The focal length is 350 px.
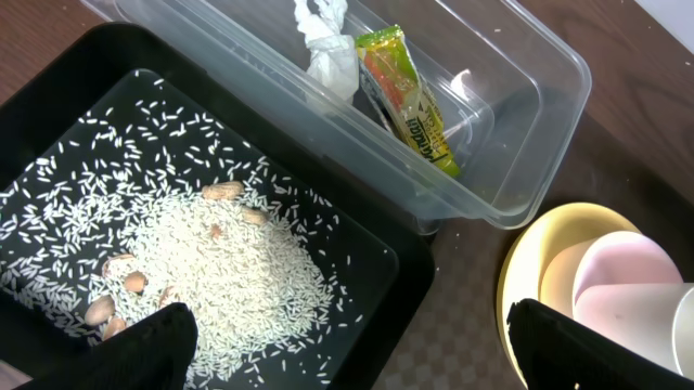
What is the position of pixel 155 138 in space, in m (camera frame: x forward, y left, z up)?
(0.245, 0.135, 0.041)

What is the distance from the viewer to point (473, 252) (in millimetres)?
297

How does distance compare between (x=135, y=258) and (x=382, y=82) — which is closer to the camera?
(x=135, y=258)

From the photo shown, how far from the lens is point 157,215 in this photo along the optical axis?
9.32 inches

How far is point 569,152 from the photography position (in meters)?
0.347

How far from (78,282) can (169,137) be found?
109 mm

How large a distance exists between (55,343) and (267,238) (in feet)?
0.452

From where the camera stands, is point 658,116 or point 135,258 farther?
point 658,116

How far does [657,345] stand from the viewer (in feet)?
0.749

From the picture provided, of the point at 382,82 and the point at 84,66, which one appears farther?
the point at 382,82

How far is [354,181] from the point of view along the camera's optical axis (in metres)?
0.258

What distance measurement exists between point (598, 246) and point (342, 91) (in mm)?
238

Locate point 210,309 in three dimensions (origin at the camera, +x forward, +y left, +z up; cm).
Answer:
(23.6, 9.3, -7.6)

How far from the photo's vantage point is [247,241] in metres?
0.250

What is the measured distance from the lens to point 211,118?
0.257 meters

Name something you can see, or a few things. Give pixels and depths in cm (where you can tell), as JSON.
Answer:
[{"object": "white tissue", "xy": [324, 43], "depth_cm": 25.3}, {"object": "black bin", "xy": [412, 293], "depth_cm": 26.1}, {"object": "yellow-green wrapper", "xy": [407, 98], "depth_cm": 27.8}, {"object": "clear tub", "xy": [521, 163]}]

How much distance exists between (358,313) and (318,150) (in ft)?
0.409

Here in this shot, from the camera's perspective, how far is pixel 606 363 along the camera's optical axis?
0.059 meters
